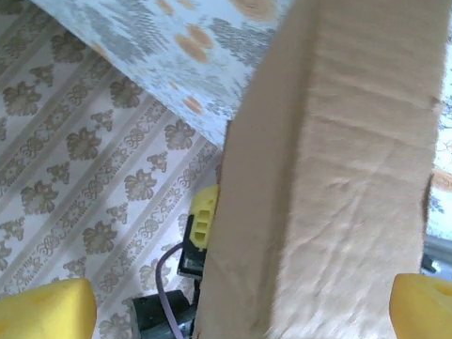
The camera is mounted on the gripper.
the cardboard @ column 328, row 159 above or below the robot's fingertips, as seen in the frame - above
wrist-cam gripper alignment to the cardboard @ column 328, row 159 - right: 27 mm, up: 22 mm
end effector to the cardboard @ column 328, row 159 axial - 33 mm
